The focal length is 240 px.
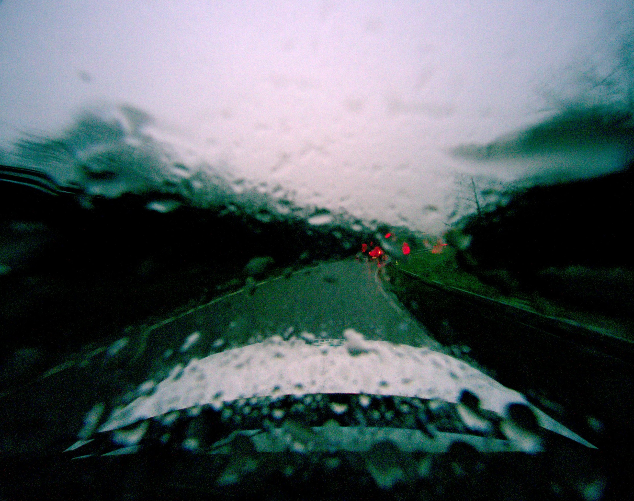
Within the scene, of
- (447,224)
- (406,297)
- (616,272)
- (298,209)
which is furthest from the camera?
(447,224)

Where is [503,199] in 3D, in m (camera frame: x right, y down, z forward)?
(15.58, -4.16, 20.30)

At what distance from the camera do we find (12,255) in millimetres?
10235

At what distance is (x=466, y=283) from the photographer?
742 centimetres

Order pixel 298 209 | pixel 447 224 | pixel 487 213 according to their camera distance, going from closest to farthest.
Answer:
pixel 487 213 → pixel 298 209 → pixel 447 224

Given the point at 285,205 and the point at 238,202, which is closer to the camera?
the point at 238,202

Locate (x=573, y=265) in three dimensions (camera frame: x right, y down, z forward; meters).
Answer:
(10.28, 0.67, 9.66)

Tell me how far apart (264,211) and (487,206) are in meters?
22.9

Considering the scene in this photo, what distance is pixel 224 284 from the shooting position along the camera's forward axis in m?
9.01

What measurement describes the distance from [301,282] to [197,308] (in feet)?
17.4

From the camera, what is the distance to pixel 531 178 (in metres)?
11.6

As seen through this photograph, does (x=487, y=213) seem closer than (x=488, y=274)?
No

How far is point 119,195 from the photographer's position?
13296 mm

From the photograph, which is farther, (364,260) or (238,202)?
(364,260)

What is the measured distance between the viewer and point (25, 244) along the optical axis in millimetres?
10530

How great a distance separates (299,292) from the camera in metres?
8.19

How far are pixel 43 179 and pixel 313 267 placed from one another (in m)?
15.6

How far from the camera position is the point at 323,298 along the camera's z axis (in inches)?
290

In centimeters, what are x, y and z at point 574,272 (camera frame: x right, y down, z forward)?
(1015, 92, 950)

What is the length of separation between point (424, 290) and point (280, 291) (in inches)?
182

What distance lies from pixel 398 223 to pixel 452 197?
1502 cm

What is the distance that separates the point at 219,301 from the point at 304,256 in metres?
27.2

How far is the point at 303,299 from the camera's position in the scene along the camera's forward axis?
6.97m
